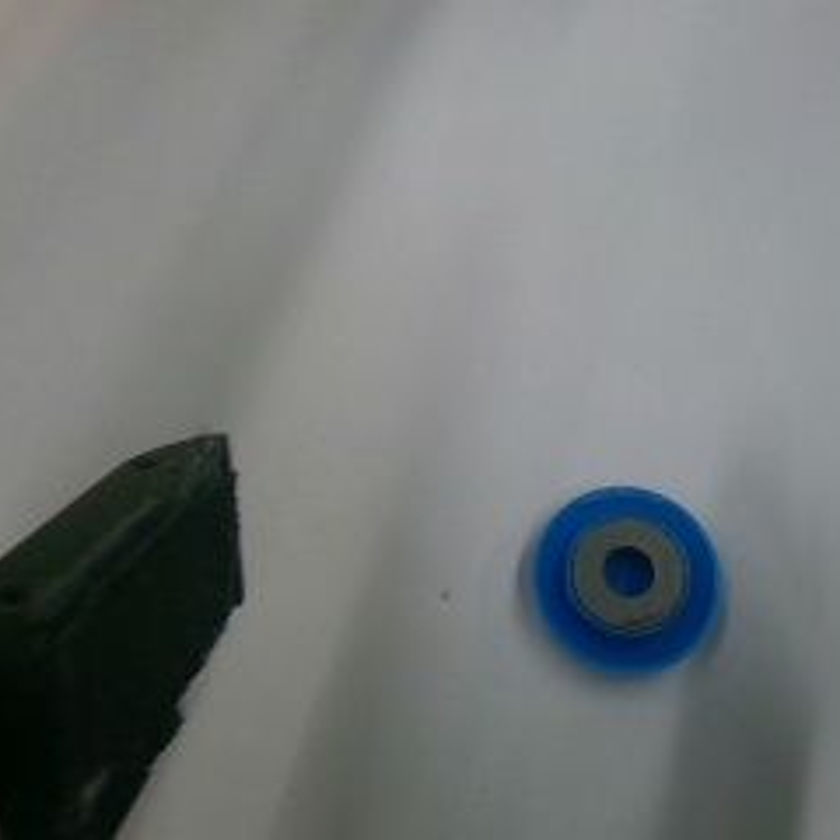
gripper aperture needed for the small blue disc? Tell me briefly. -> 2.9 cm, roughly.
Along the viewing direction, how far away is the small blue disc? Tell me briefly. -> About 12.0 cm from the camera.
